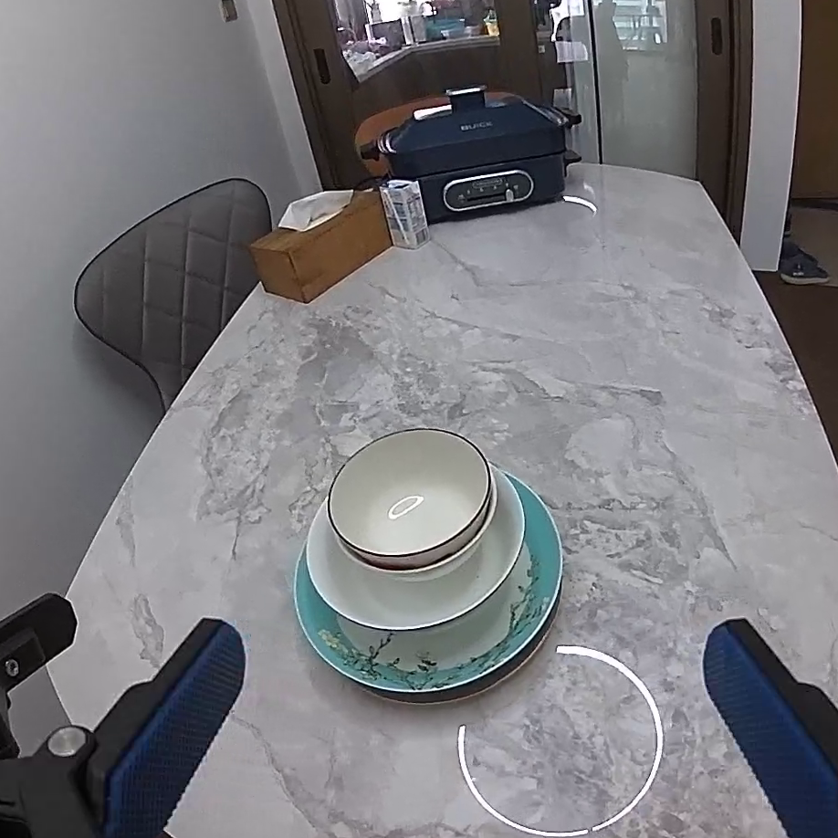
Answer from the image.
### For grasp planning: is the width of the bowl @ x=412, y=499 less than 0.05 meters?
no

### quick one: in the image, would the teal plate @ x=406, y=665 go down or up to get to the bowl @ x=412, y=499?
up

